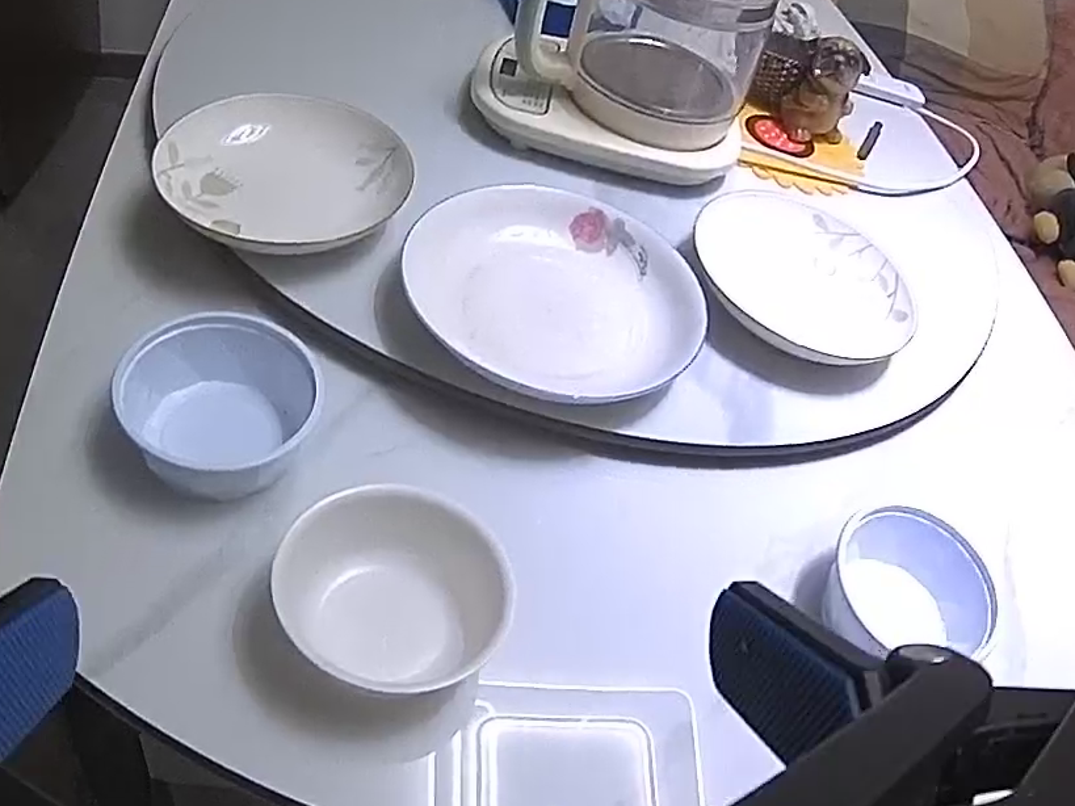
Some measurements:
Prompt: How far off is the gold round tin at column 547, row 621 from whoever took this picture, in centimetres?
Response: no gold round tin in this image

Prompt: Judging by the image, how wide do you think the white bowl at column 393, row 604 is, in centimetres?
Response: roughly 12.2 centimeters

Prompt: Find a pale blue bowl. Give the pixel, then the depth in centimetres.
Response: column 218, row 404, 61.2 centimeters

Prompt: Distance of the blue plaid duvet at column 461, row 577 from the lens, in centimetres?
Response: can't see any blue plaid duvet

